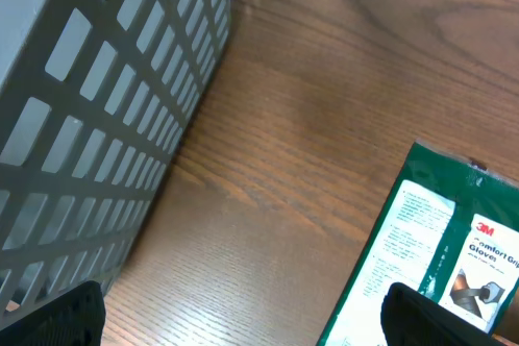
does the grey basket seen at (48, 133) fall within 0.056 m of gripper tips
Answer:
no
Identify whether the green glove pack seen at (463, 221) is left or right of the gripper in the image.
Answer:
Right, no doubt.
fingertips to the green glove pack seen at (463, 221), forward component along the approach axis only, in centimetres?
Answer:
Around 19.4 cm forward.
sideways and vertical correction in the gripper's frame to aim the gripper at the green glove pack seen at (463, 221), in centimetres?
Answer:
Go 20.8 cm right and 9.8 cm down.
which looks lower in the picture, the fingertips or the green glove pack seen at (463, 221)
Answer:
The fingertips are lower in the picture.
